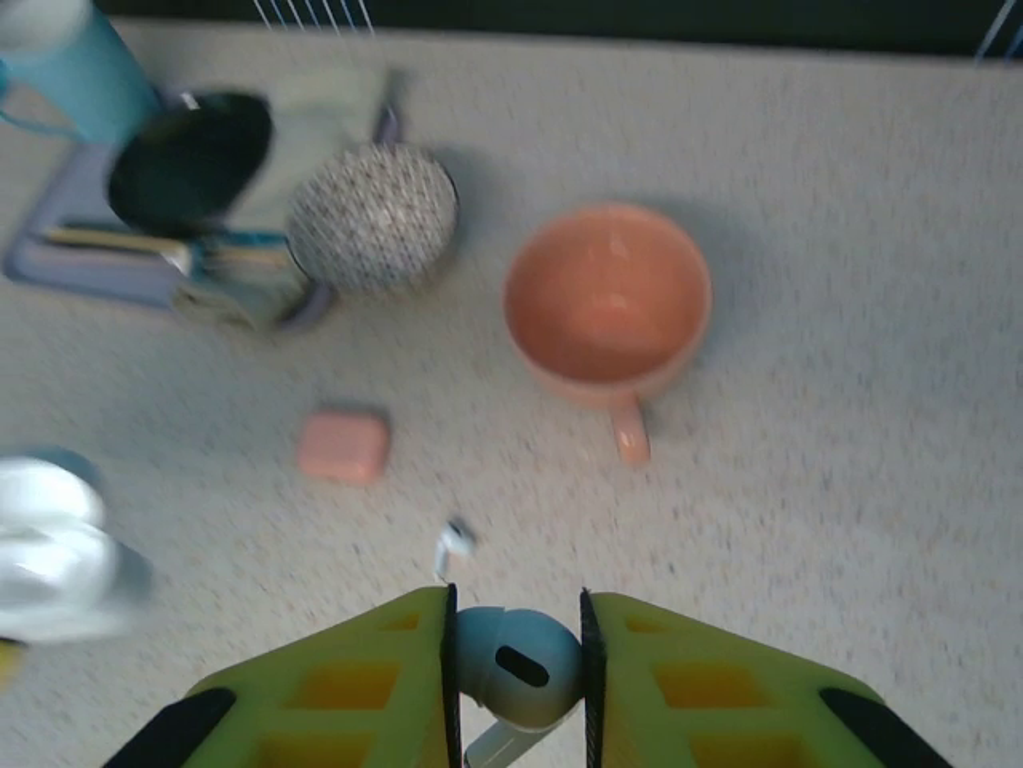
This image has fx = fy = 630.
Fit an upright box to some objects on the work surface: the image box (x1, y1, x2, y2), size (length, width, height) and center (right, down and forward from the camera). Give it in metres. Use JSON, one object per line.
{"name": "pink mug", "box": [504, 203, 713, 466], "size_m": [0.134, 0.113, 0.080], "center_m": [0.053, -0.028, 0.375]}

